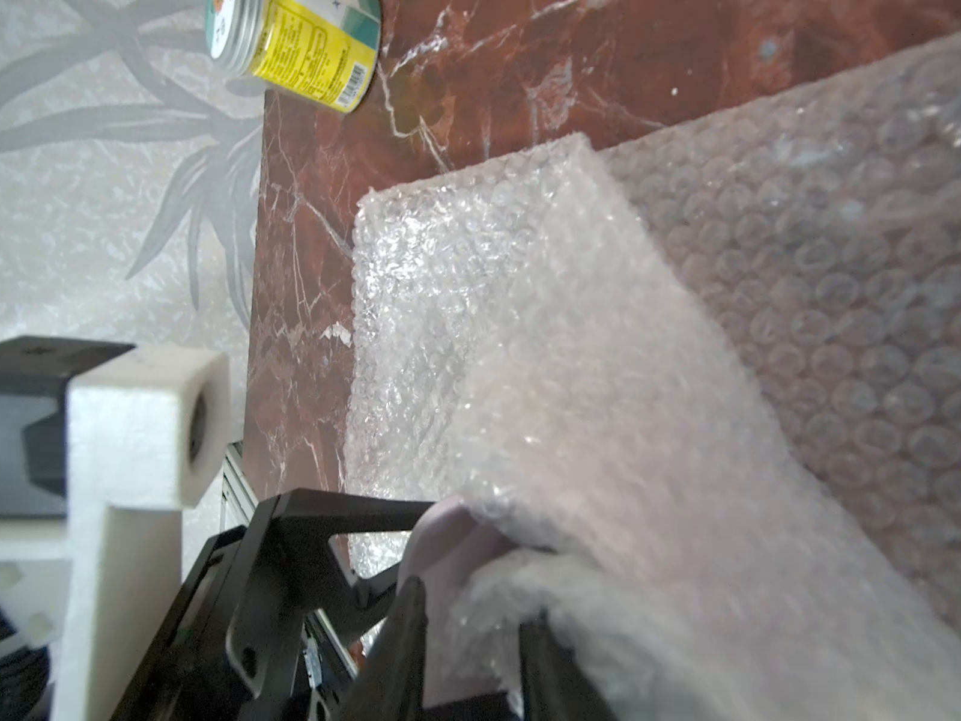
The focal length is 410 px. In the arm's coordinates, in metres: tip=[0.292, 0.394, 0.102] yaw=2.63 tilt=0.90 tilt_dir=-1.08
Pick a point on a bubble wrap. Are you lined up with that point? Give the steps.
Bubble wrap: pixel (848, 208)
Spot straight below the gripper: (470, 594)
Offset right in the picture ≈ 0.057 m
Offset up in the picture ≈ 0.091 m
Picture right, in the arm's axes = (cos(yaw), sin(yaw)) = (cos(2.63), sin(2.63)) = (-0.872, 0.490)
Picture up, in the arm's axes = (-sin(yaw), cos(yaw)) = (-0.490, -0.872)
Move = offset right × picture right + offset up × picture up = 0.057 × (-0.872, 0.490) + 0.091 × (-0.490, -0.872) = (-0.094, -0.051) m
New position = tip + move = (0.292, 0.394) + (-0.094, -0.051) = (0.198, 0.343) m
Distance to move = √((-0.094)² + (-0.051)²) = 0.107 m
Lined up (within 0.02 m)? 0.107 ≥ 0.02, so no
